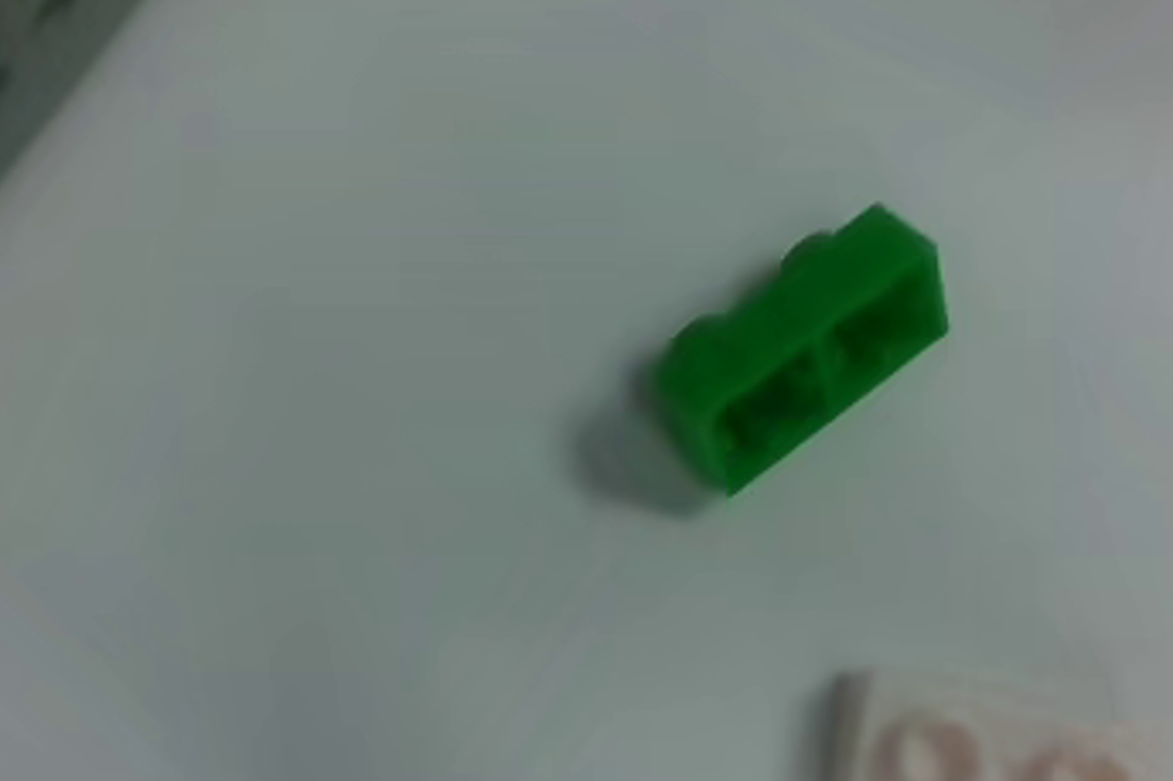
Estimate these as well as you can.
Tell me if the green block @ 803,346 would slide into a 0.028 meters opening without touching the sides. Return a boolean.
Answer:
true
